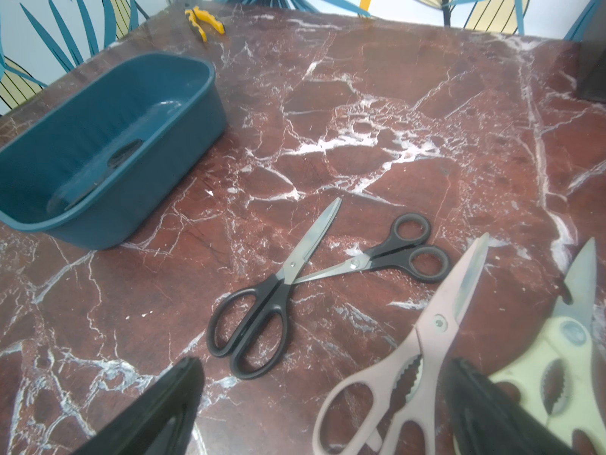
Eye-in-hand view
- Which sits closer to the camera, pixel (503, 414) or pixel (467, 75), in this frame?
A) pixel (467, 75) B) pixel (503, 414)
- B
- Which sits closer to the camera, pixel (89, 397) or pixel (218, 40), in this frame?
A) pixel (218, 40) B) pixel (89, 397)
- B
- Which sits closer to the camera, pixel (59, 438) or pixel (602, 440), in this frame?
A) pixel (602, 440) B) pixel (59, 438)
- A
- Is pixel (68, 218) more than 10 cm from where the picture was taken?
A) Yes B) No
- A
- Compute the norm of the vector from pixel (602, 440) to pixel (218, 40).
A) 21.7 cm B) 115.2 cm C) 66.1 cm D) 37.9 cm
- C
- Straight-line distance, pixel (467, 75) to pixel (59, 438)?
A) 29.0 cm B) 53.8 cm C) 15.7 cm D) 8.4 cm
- B
